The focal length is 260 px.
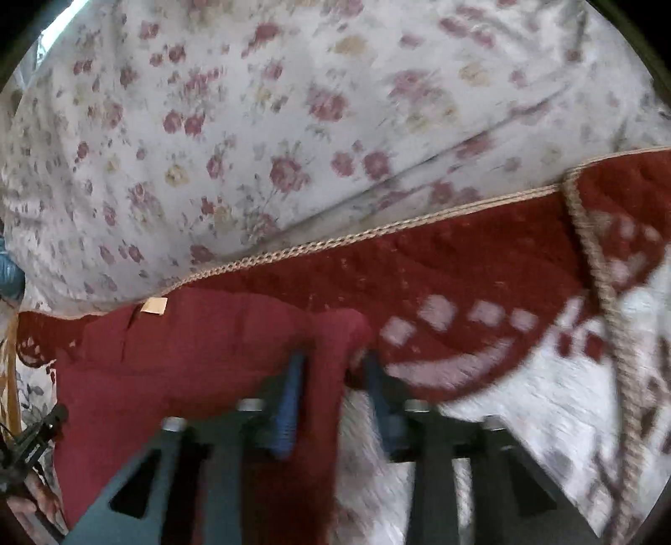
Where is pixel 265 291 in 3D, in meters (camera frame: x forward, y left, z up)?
(0.206, 0.054, -0.002)

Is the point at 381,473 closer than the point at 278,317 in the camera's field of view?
Yes

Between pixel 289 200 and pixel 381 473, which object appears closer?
pixel 381 473

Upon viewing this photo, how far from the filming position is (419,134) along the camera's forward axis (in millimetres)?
152

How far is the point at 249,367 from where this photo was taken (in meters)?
0.149

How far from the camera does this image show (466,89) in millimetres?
128

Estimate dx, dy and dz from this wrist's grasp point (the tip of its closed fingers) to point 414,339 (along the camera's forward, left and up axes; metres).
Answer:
(0.015, -0.048, 0.007)

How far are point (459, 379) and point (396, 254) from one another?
0.102m

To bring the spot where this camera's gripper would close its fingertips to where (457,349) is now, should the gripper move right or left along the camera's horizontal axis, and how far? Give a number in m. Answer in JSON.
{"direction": "right", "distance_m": 0.070}

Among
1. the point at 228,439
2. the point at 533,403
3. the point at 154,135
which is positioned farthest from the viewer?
the point at 154,135

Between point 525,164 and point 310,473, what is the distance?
0.254 meters

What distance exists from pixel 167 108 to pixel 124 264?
18.5 centimetres

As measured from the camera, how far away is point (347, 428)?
12.0 centimetres

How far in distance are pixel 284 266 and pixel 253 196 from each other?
63mm

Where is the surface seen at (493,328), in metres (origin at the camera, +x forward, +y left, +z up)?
(0.130, -0.097, -0.024)

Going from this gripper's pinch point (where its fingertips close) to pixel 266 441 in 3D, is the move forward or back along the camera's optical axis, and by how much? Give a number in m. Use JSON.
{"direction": "back", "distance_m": 0.062}

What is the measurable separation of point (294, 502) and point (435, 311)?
13.3 cm

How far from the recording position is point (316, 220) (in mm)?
197

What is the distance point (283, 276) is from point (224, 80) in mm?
182

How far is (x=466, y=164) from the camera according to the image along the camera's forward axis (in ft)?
0.523

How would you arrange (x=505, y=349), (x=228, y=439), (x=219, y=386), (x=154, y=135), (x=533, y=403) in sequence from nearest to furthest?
(x=228, y=439) → (x=533, y=403) → (x=505, y=349) → (x=219, y=386) → (x=154, y=135)

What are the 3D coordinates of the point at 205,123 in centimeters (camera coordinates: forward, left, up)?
(16.2, 10.4, 13.7)

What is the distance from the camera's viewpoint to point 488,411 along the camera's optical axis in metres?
0.103

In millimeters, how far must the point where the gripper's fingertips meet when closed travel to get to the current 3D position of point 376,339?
34

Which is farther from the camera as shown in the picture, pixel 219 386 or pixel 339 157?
pixel 339 157

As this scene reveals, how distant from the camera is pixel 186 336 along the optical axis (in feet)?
0.620

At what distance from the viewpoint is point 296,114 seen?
0.509ft
